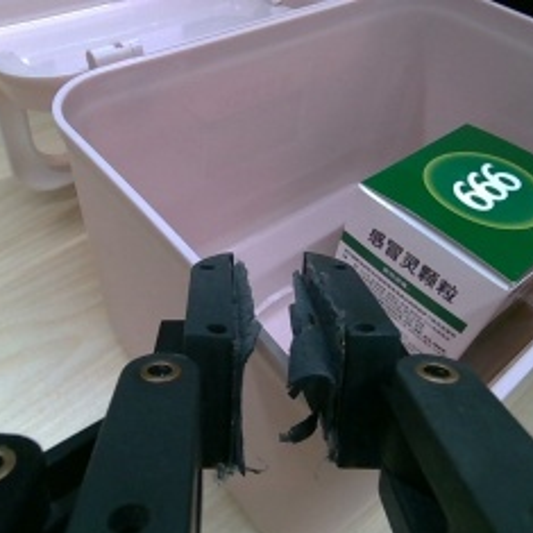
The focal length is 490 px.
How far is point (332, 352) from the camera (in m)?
0.08
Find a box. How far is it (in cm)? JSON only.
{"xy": [468, 214], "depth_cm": 20.7}
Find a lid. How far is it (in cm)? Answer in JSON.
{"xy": [41, 39], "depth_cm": 28.6}
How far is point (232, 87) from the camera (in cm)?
21.7
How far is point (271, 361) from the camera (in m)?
0.09
